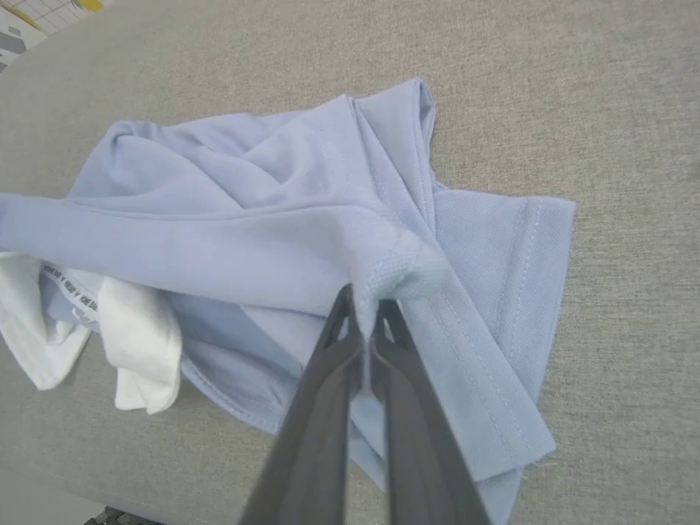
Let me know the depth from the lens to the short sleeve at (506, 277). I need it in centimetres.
15.0 centimetres
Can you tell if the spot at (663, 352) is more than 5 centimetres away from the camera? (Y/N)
Y
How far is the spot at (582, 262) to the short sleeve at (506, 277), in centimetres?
3.1 centimetres
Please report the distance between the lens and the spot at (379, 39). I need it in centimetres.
21.0 centimetres
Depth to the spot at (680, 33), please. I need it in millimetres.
152 millimetres
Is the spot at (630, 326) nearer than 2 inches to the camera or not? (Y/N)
N
